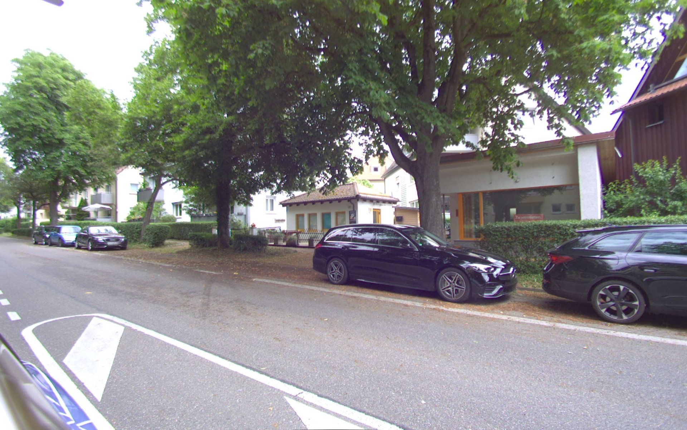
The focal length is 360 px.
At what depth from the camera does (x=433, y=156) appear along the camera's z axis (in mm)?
10042

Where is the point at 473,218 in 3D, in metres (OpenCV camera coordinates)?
(6.14, 0.21, 16.18)

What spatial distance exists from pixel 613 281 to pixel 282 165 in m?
13.0

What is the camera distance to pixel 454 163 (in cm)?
1459

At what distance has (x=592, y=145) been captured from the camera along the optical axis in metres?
11.7

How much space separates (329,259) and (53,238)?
2487cm

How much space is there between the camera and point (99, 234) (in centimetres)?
2227

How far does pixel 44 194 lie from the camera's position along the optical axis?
132 ft

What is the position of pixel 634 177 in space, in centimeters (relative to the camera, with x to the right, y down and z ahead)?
(1155, -139, 1393)

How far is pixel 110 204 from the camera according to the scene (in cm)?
4325

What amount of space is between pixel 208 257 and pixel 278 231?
8.39 m

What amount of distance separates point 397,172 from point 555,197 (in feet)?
62.7

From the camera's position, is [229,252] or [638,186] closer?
[638,186]

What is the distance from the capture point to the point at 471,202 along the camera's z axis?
16182mm

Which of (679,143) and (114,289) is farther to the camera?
(679,143)

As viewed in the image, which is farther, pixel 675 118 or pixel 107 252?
pixel 107 252

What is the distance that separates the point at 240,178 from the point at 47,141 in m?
22.3

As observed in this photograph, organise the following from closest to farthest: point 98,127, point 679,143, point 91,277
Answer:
point 91,277 → point 679,143 → point 98,127

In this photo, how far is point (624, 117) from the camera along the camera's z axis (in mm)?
15531

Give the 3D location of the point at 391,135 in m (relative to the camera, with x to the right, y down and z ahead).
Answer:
(1.64, -2.33, 10.92)

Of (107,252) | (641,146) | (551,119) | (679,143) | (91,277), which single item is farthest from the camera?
(107,252)

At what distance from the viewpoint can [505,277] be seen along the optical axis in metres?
6.48

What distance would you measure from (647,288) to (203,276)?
952cm
